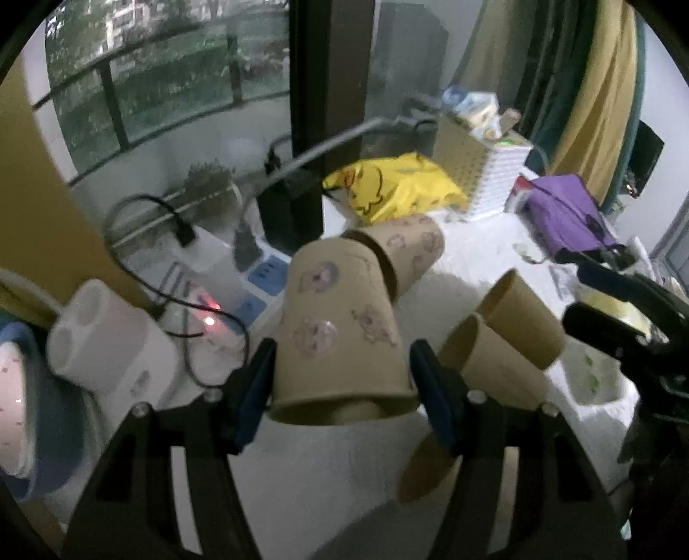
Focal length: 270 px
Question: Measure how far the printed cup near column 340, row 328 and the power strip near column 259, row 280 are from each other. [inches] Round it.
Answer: 5 inches

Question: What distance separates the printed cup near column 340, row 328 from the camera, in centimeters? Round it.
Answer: 10 centimeters

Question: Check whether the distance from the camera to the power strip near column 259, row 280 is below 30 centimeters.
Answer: yes

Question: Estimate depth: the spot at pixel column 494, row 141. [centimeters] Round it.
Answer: 23 centimeters

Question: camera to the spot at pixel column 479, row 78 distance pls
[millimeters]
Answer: 460 millimeters

